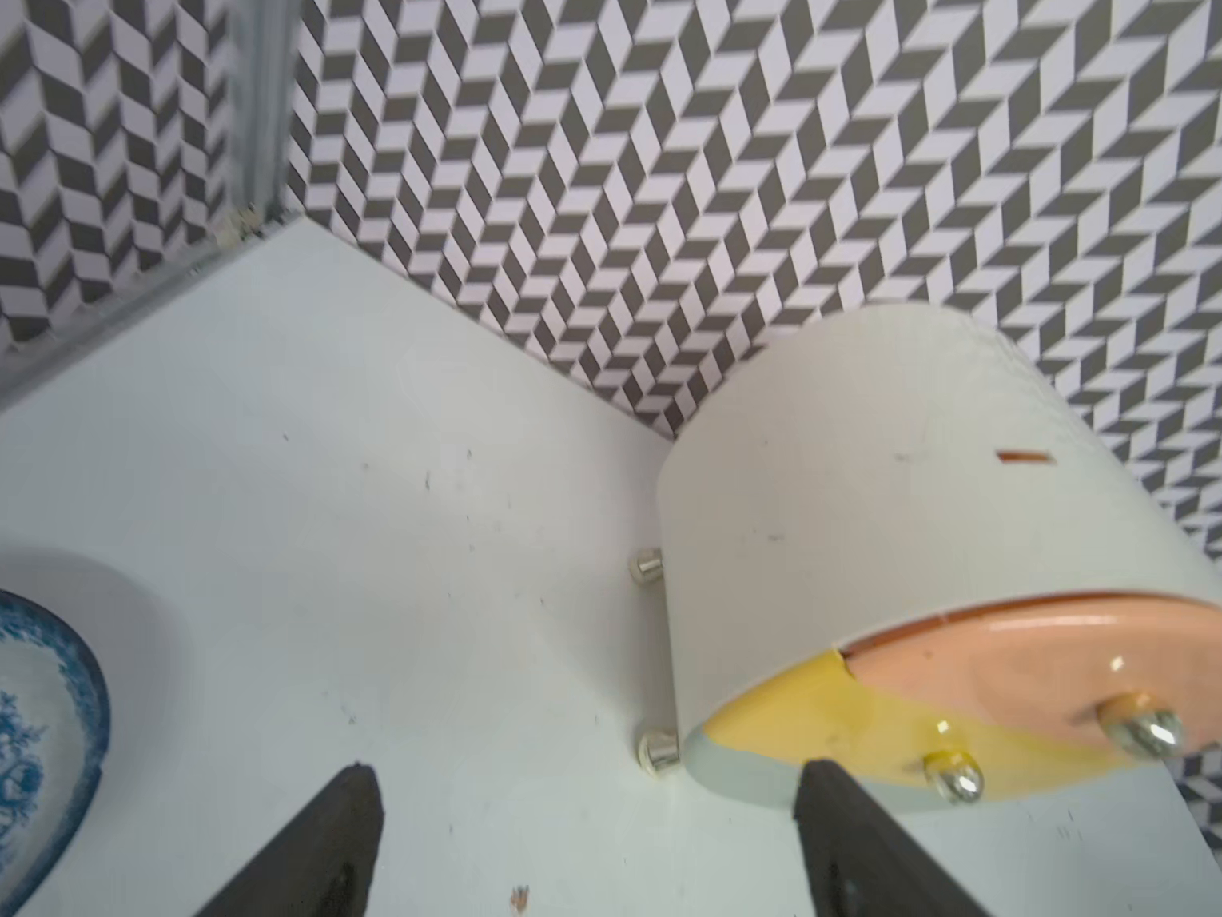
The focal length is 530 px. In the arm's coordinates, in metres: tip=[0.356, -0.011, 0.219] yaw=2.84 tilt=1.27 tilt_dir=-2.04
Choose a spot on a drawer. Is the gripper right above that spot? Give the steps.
Drawer: at (982, 659)
Spot straight below the gripper: (336, 909)
Error right in the image ≈ 0.161 m
Error up in the image ≈ 0.053 m
Image right, in the arm's axes = (cos(yaw), sin(yaw)) = (cos(2.84), sin(2.84)) = (-0.955, 0.297)
Image up, in the arm's axes = (-sin(yaw), cos(yaw)) = (-0.297, -0.955)
Move = error right × image right + error up × image up = 0.161 × (-0.955, 0.297) + 0.053 × (-0.297, -0.955) = (-0.169, -0.003) m
New position = tip + move = (0.356, -0.011) + (-0.169, -0.003) = (0.187, -0.014) m
Distance to move = √((-0.169)² + (-0.003)²) = 0.169 m
Lined up (within 0.02 m)? 0.169 ≥ 0.02, so no
